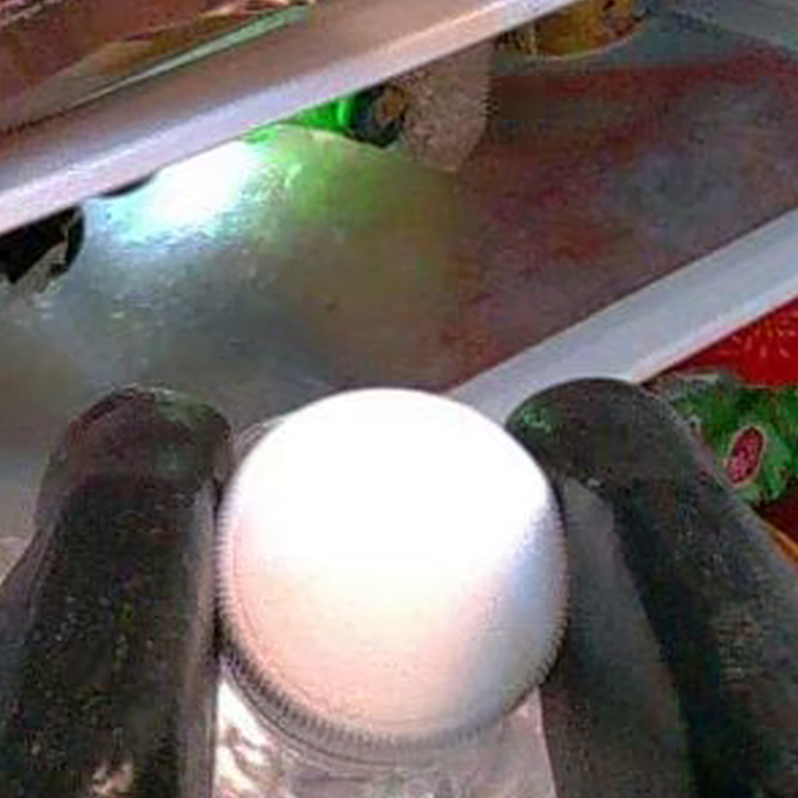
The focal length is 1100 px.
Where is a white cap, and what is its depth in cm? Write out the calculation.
Position in the image: (389, 530)
Edges: (382, 393), (400, 748)
Size in the image = √((400 − 382)² + (748 − 393)²) = 355 px
Physical size ≈ 2.7 cm
Depth = focal length × physical size / size in the image = 1100 × 2.7 / 355 = 8.4 cm
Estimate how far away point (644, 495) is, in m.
0.077
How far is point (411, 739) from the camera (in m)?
0.080
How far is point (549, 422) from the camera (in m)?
0.091
